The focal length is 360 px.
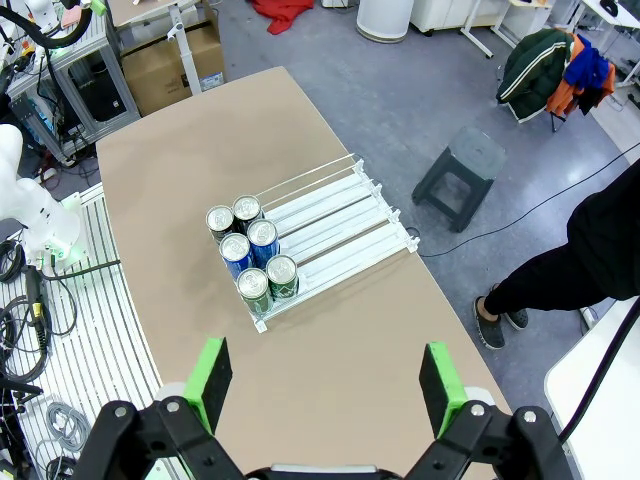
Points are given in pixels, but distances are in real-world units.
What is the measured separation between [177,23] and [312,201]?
1.335 meters

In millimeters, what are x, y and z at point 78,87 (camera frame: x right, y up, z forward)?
(-1562, 1063, 1802)

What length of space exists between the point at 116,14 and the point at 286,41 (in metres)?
1.350

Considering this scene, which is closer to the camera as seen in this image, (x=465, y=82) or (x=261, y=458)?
(x=261, y=458)

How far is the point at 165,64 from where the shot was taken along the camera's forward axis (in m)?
1.695

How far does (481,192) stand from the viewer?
58.77 inches

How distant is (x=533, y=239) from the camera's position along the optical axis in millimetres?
1819

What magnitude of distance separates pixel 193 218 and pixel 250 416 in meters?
0.441

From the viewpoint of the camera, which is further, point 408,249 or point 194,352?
point 408,249

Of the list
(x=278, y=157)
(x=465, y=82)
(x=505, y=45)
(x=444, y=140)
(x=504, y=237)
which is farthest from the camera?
(x=505, y=45)

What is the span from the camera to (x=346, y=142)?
1977mm

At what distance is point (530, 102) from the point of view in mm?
1898

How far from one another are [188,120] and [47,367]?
781 millimetres

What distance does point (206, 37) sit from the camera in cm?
177.9

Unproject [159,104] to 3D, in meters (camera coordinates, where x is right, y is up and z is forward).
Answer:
(-0.971, 0.894, 1.931)

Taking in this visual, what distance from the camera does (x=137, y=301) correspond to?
696mm

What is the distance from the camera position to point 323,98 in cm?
208.9

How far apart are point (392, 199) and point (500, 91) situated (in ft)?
3.544

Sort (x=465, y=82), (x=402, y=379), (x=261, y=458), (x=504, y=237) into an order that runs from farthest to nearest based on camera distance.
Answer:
(x=465, y=82) → (x=504, y=237) → (x=402, y=379) → (x=261, y=458)

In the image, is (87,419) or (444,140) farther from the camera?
(444,140)

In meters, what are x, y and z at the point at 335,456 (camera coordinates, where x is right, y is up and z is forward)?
(0.032, -0.385, 0.598)

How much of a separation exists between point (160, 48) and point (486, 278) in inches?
87.80

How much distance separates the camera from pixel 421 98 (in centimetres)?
214.3
